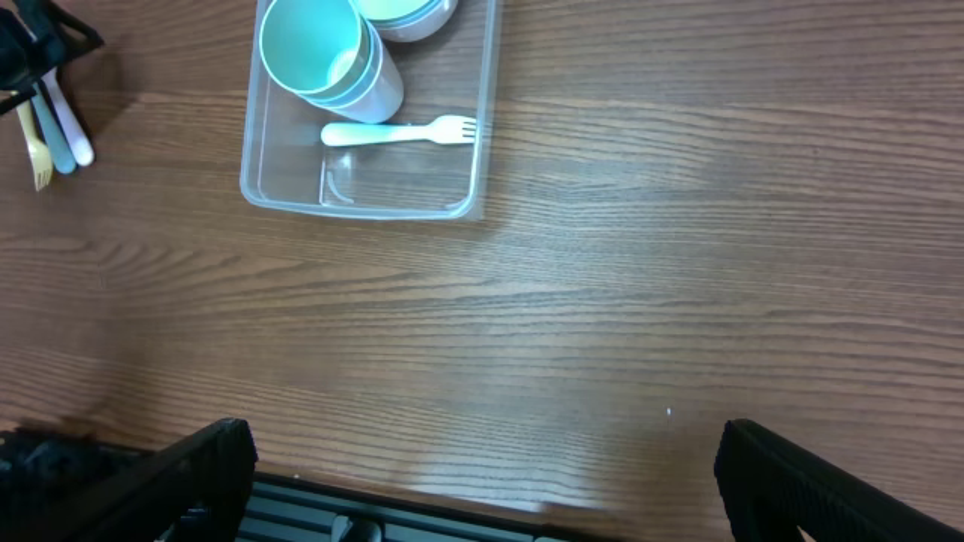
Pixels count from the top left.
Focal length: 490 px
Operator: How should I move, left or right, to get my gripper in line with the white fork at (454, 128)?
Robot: That's left.
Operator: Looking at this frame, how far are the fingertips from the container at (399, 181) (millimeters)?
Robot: My estimate: 380 millimeters.
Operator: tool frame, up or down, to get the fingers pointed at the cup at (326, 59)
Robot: For pointing at the cup at (326, 59), the required vertical shift in the gripper frame is up.
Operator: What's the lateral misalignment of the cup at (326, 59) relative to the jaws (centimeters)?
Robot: It comes to 12.2 centimeters to the left.
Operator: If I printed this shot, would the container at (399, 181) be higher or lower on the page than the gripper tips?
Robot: In the shot, the container at (399, 181) appears higher than the gripper tips.
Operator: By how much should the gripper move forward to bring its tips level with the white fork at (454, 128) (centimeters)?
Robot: Around 36.5 centimeters to go.
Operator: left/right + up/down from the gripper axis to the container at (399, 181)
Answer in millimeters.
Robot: Shift 74 millimeters to the left and 42 millimeters down.
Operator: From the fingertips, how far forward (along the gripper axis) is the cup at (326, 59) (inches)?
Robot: About 13.6 inches.
